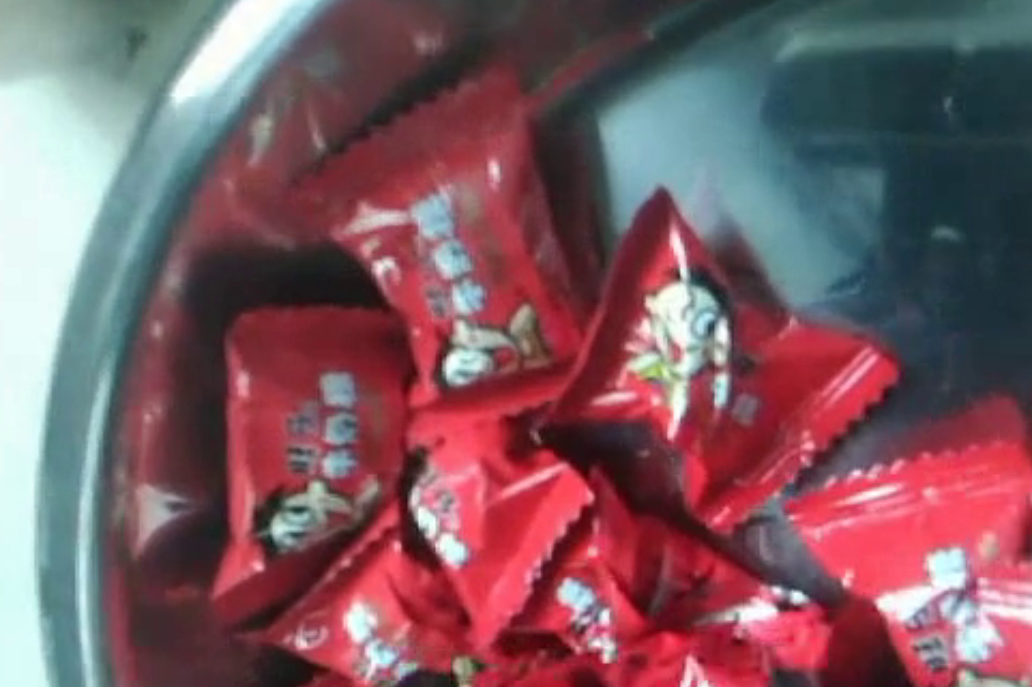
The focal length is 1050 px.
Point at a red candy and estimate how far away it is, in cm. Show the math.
Pixel: (314, 406)
Edges: (305, 584), (319, 310)
Span in the image = √((319 − 305)² + (584 − 310)²) = 274 px
Actual span ≈ 3.6 cm
Depth = focal length × actual span ÷ span in the image = 1050 × 3.6 ÷ 274 = 13.8 cm
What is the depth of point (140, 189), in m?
0.11
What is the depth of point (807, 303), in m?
0.13
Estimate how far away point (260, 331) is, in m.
0.12
